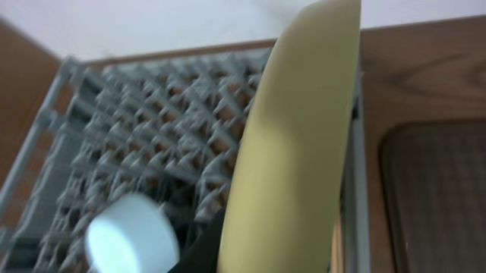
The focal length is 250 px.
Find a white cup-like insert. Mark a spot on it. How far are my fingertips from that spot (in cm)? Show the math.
Where the fingertips would meet: at (242, 223), depth ≈ 9.5 cm
White cup-like insert: at (130, 243), depth ≈ 25.7 cm
Ahead = object depth - fingertip depth = 25.7 - 9.5 = 16.2 cm
Right of the fingertips ≈ -11.9 cm
Down from the fingertips ≈ 7.8 cm
Straight-line distance = √(ahead² + right² + down²) = √(16.2² + (-11.9)² + 7.8²) = 21.6 cm
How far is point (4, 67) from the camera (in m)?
0.505
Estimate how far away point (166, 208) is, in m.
0.295
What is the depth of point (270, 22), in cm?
42.0
